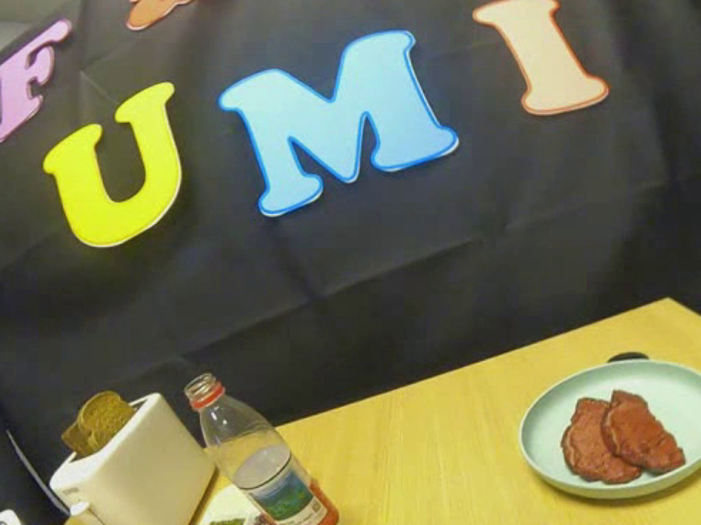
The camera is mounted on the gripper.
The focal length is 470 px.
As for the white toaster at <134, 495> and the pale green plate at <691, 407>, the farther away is the white toaster.
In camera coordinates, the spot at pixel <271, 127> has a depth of 72 cm.
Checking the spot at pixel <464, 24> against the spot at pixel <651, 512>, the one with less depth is the spot at pixel <651, 512>.
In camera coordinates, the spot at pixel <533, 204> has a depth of 65 cm.
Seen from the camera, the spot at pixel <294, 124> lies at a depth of 71 cm.
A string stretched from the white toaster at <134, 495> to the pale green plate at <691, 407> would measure 61 cm.
